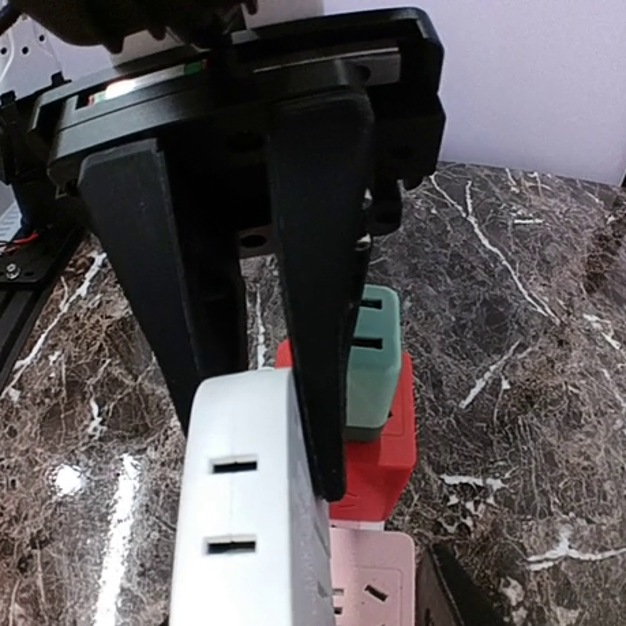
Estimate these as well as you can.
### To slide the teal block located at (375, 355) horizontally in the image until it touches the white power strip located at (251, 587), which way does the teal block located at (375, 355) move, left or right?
left

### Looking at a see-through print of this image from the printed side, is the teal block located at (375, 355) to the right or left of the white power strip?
right

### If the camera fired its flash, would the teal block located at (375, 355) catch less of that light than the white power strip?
yes

